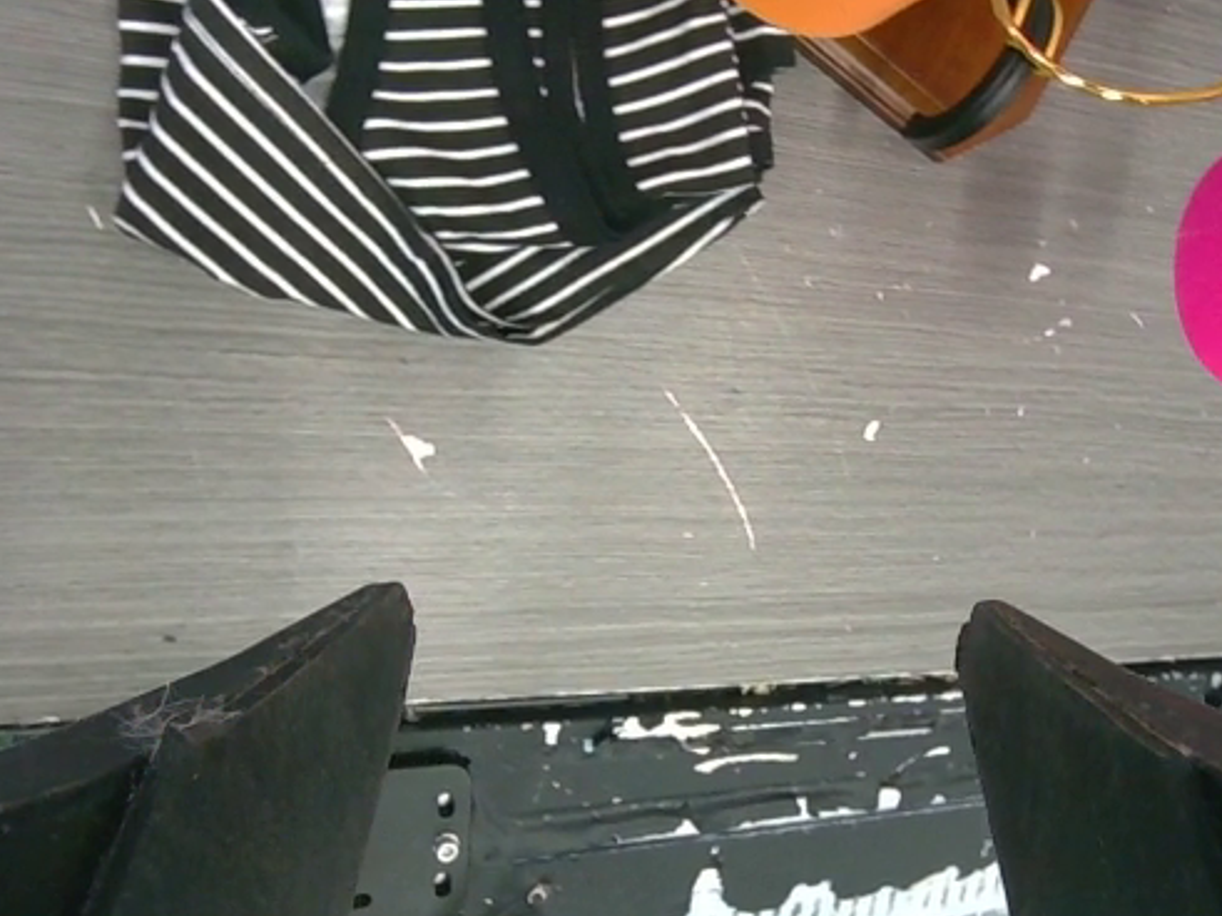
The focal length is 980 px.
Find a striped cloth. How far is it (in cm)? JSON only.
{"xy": [538, 128], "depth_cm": 32.1}
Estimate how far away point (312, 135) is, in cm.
28.9
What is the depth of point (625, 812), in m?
0.42
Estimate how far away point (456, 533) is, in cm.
36.5
